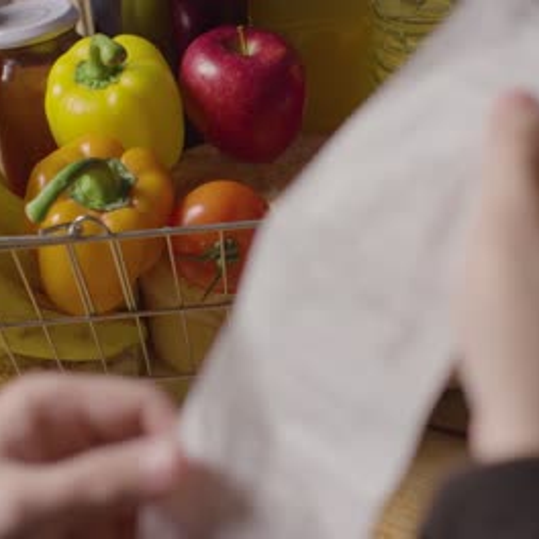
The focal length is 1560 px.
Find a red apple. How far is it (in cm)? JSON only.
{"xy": [243, 90], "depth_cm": 89.0}
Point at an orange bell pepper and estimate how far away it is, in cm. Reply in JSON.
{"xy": [107, 211], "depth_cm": 83.9}
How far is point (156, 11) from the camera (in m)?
0.929
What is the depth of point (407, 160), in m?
0.595
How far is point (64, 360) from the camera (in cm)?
87.1
